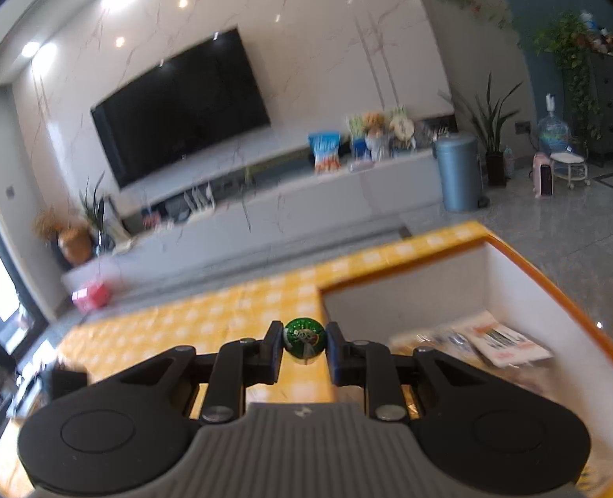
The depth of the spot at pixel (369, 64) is 150 centimeters.
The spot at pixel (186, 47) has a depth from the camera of 138 centimeters.
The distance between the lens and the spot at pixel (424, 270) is 30 centimeters.
